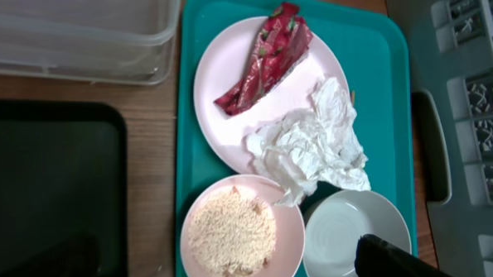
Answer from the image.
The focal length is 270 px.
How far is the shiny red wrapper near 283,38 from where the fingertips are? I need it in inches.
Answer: approximately 9.8 inches
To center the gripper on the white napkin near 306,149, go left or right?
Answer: right
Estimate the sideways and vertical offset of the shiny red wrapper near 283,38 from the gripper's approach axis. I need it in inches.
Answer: 2.3 inches right / 2.1 inches up
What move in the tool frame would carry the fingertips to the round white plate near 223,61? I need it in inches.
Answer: 0.2 inches left / 1.2 inches up / 9.0 inches forward
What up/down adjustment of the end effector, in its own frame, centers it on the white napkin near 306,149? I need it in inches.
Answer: 2.2 inches down
